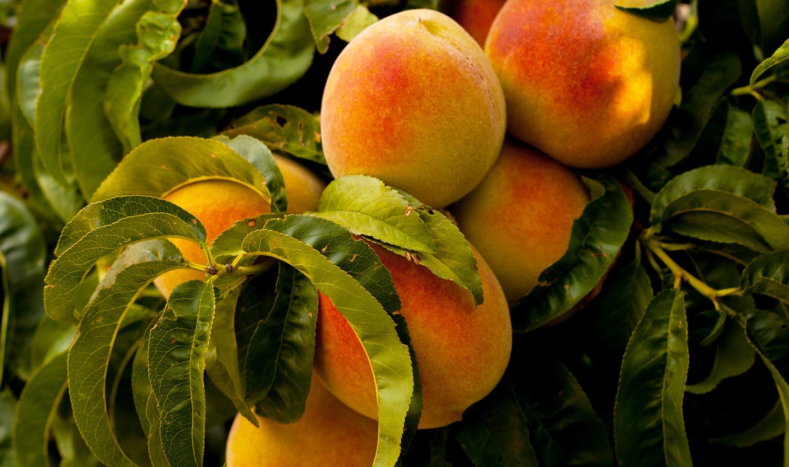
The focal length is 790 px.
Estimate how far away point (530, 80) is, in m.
0.346
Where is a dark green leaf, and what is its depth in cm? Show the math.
Location: (353, 310)
Edges: (293, 216), (397, 454)
Apparent size = √((397 - 293)² + (454 - 216)²) = 260 px
Actual size ≈ 9.0 cm
Depth = focal length × actual size / apparent size = 790 × 9.0 / 260 = 27.3 cm
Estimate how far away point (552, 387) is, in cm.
34.9
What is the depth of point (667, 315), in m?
0.329
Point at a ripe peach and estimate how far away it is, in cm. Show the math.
Location: (413, 107)
Edges: (363, 31), (468, 190)
Apparent size = √((468 - 363)² + (190 - 31)²) = 191 px
Actual size ≈ 7.5 cm
Depth = focal length × actual size / apparent size = 790 × 7.5 / 191 = 31.0 cm
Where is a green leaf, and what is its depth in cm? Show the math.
Location: (176, 168)
Edges: (102, 182), (251, 163)
Apparent size = √((251 - 102)² + (182 - 163)²) = 150 px
Actual size ≈ 6.3 cm
Depth = focal length × actual size / apparent size = 790 × 6.3 / 150 = 33.2 cm
